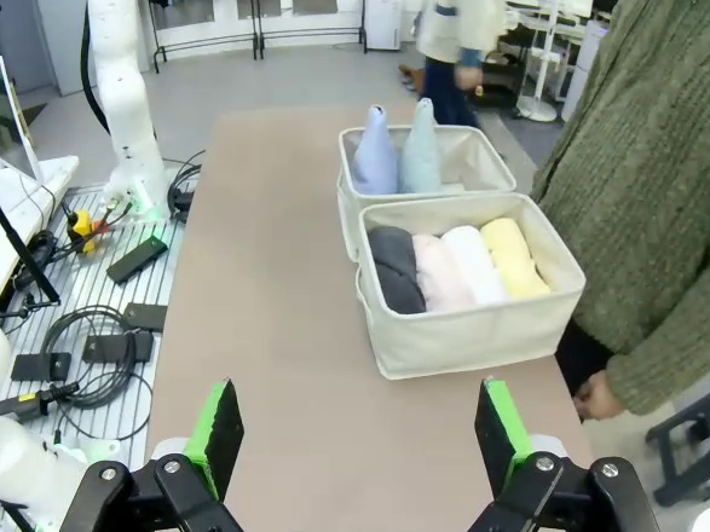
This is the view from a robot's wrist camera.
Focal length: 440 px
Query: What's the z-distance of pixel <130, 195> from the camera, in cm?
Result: 100.4 cm
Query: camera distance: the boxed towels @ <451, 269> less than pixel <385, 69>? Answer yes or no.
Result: yes
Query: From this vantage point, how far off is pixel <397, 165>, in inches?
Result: 32.6 in
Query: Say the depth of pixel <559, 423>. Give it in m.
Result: 0.540 m
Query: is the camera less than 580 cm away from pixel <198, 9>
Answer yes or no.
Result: yes
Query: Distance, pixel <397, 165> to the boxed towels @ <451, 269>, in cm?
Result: 27.5 cm
